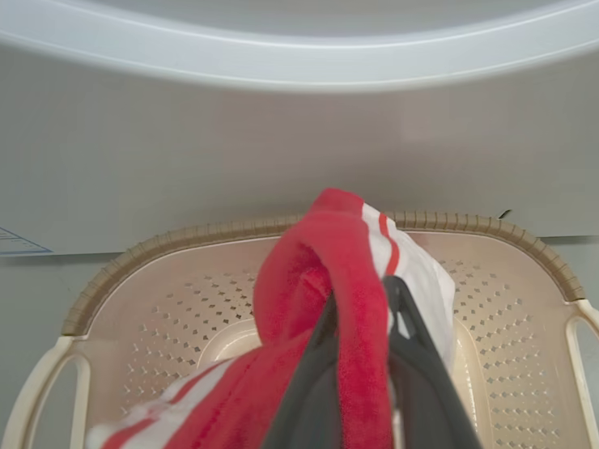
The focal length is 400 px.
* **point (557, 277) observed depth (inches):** 7
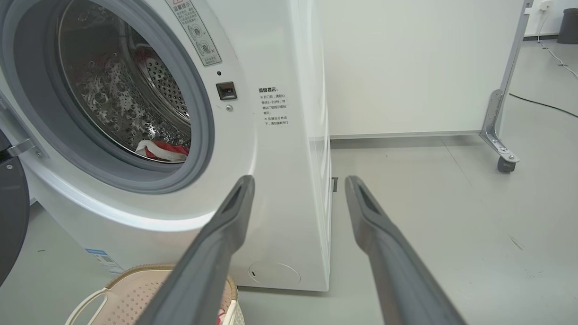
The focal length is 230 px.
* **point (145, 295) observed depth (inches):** 19
